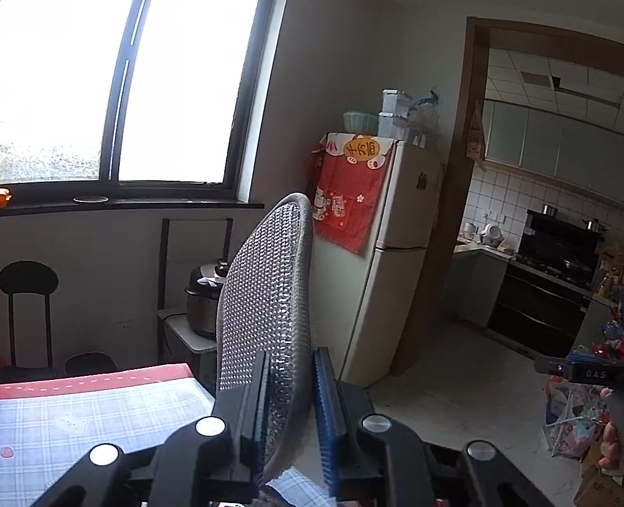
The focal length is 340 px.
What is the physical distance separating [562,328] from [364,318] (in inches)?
87.35

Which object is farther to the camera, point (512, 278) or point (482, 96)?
point (512, 278)

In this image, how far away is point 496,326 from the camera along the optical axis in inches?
116.38

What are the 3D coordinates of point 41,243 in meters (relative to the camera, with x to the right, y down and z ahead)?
(-1.028, -0.058, 1.017)

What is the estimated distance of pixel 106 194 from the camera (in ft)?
4.183

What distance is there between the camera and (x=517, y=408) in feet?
6.231

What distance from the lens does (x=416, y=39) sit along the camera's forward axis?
1844 mm

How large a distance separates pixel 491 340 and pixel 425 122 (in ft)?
7.590

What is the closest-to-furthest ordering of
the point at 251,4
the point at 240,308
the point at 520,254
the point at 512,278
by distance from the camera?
the point at 240,308 < the point at 251,4 < the point at 512,278 < the point at 520,254

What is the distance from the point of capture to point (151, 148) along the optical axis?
1414mm

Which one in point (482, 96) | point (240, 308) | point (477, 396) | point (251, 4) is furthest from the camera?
point (477, 396)

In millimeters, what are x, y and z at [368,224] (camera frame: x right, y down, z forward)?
(265, -138, 1606)

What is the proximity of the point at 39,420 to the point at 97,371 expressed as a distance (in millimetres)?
901

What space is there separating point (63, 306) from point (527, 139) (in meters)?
3.858

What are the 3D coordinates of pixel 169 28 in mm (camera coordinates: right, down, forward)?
(-633, -1058, 1243)

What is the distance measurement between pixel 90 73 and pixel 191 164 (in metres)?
0.698

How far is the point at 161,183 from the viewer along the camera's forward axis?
1487 mm

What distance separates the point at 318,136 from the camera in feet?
6.261

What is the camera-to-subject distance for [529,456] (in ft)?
4.675

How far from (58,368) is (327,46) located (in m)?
2.199

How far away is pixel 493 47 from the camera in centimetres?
176.6

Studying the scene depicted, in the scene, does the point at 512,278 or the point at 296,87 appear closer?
the point at 296,87

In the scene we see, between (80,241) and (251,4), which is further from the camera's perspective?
(251,4)
